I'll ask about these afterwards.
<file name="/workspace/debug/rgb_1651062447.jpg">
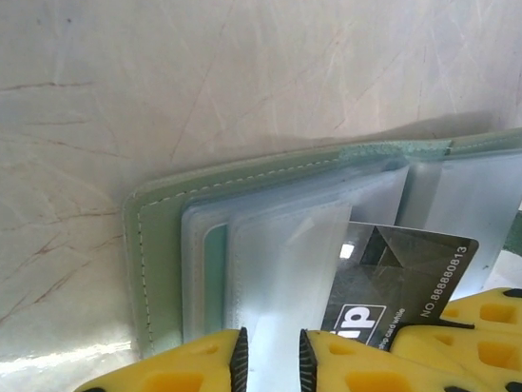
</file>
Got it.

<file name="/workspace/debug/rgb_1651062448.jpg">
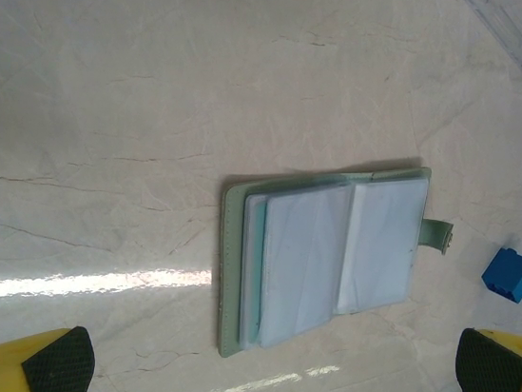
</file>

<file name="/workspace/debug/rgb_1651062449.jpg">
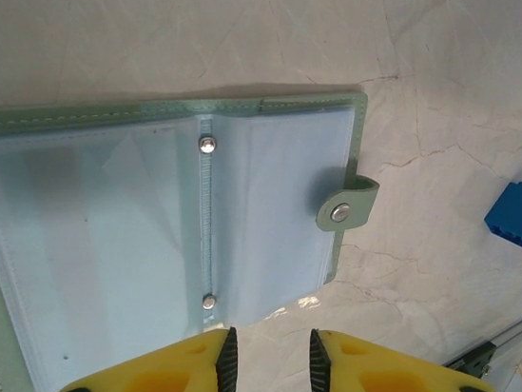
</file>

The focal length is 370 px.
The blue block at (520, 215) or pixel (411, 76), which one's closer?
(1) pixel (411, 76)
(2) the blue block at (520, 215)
1
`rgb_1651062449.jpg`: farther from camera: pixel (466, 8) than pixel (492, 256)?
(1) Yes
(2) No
2
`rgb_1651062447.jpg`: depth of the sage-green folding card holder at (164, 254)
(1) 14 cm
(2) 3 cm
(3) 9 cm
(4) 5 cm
3
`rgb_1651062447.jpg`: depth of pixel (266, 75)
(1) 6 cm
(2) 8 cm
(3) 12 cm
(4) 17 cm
2
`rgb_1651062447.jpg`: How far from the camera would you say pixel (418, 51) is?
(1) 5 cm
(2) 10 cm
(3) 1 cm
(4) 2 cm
2
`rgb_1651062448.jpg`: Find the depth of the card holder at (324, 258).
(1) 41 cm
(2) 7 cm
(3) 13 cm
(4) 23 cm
4
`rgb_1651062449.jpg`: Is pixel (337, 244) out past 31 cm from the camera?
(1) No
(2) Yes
1
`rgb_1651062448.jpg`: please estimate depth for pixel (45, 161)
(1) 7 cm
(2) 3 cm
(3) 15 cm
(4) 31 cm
3
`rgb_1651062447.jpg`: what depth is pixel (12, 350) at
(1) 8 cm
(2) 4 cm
1
